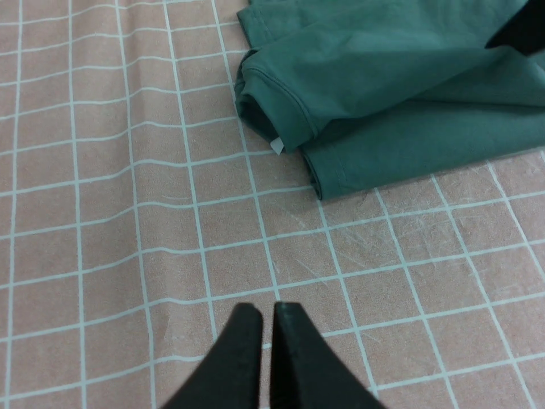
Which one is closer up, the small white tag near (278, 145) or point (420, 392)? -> point (420, 392)
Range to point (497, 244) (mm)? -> about 392 millimetres
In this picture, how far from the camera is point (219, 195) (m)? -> about 0.407 metres
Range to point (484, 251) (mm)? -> about 389 millimetres
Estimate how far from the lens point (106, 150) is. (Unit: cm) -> about 42.9 centimetres
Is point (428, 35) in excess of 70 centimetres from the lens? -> nope
